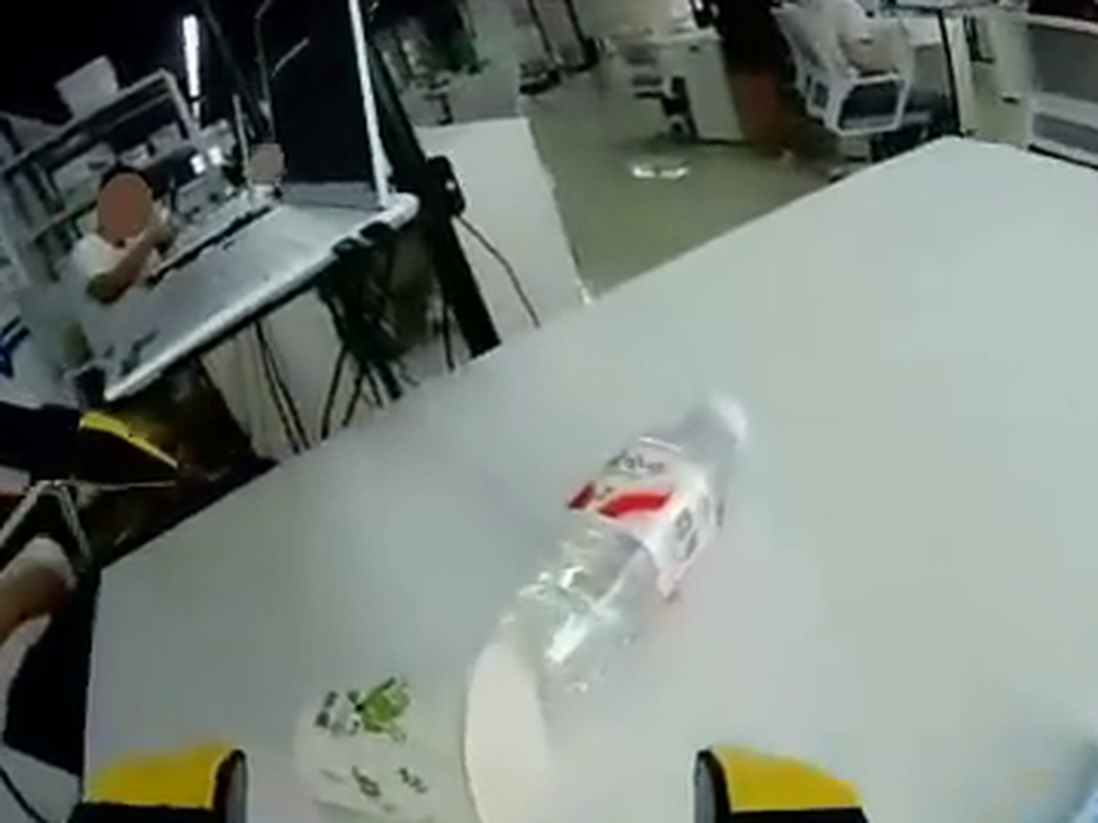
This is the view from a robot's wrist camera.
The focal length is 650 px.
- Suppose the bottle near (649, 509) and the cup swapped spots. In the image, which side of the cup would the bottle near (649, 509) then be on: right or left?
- Left.
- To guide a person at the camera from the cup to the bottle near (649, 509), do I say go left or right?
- Right.
